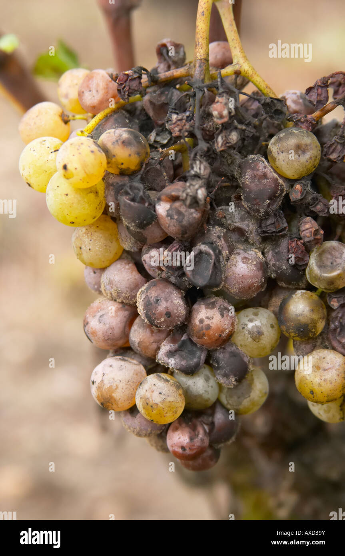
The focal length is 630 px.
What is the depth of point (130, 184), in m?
0.143
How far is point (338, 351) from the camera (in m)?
0.149
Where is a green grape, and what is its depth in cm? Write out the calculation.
Location: (74, 201)
Edges: (45, 193), (102, 210)
Apparent size = sqrt((102 - 45)^2 + (210 - 193)^2) = 59 px
Physical size: about 1.4 cm
Distance = focal length * physical size / apparent size = 630 * 1.4 / 59 = 14.9 cm
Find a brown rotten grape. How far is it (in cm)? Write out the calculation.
Location: (260, 186)
Edges: (250, 155), (269, 215)
Apparent size = sqrt((269 - 250)^2 + (215 - 155)^2) = 63 px
Physical size: about 1.4 cm
Distance = focal length * physical size / apparent size = 630 * 1.4 / 63 = 14.0 cm
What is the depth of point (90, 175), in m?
0.138
